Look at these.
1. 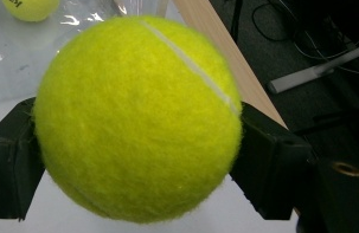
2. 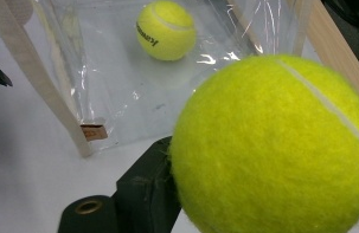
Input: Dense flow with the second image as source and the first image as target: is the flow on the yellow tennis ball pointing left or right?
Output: left
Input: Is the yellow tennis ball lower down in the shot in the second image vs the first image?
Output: yes
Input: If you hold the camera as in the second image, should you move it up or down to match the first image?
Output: down
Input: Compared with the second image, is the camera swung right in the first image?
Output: yes
